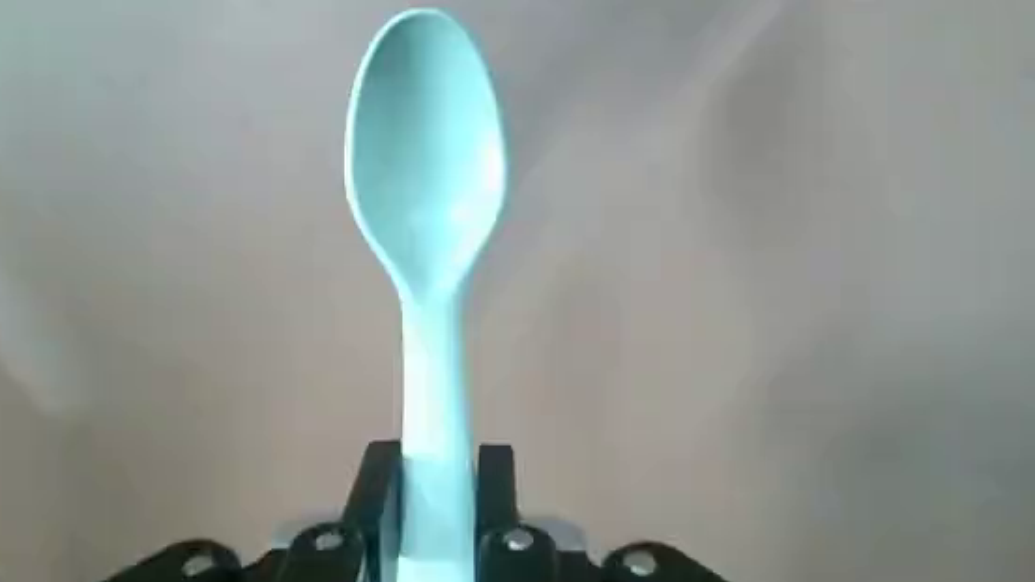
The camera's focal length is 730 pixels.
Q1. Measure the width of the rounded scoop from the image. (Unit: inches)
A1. 1.3 in

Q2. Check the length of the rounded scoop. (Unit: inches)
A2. 2.3 in

